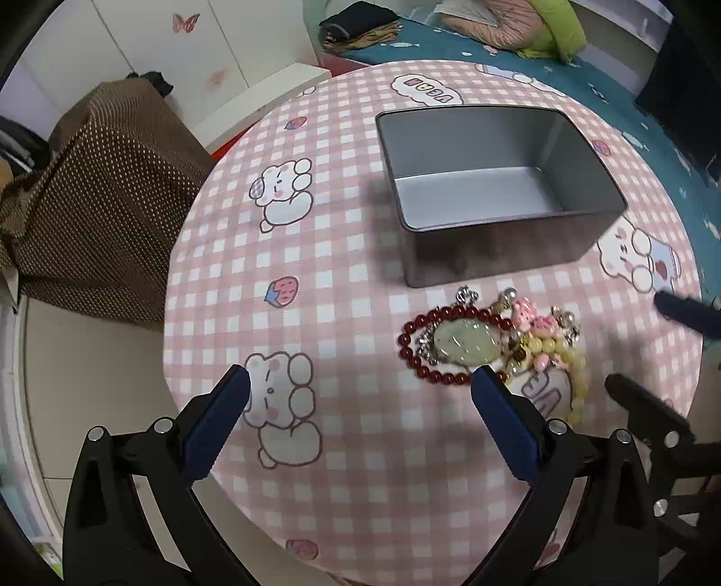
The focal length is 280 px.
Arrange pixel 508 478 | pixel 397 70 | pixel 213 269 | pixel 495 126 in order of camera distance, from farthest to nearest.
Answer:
pixel 397 70, pixel 213 269, pixel 495 126, pixel 508 478

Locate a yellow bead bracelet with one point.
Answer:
(579, 388)

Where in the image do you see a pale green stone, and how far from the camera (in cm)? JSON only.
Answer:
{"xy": [463, 345], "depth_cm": 15.2}

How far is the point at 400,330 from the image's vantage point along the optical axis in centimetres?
16.8

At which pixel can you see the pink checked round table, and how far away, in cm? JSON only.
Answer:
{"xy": [360, 473], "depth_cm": 14.0}

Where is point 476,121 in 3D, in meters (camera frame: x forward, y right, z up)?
(0.152, 0.079, 0.114)

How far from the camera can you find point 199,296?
0.204 metres

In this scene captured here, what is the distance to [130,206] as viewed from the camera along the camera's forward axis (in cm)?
40.1

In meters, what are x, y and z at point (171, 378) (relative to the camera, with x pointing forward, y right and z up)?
(0.182, -0.158, -0.074)

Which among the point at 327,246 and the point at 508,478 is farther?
the point at 327,246

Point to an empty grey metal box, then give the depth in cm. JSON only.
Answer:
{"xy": [490, 199], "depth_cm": 18.7}

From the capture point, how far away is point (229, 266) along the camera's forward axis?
0.208 m

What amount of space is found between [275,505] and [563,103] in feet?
1.659

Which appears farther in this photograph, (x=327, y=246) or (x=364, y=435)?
(x=327, y=246)

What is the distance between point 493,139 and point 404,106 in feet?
0.414

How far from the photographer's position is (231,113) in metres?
0.880

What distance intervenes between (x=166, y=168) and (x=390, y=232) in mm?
522

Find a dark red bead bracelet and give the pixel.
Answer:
(407, 343)

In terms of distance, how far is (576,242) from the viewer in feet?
0.430

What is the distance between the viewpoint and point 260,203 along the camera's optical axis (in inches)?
8.92

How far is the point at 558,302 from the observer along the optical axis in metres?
0.154

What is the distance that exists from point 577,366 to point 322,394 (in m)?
0.165
